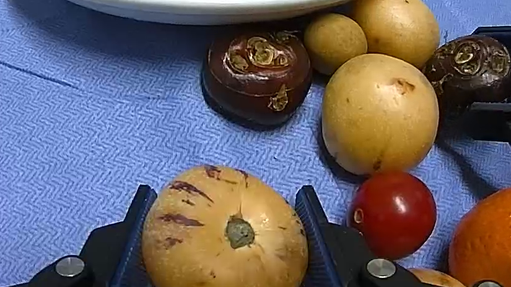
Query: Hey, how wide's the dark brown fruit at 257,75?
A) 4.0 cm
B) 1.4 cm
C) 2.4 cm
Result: A
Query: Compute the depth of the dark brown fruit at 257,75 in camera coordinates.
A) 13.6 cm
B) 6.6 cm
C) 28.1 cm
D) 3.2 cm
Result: A
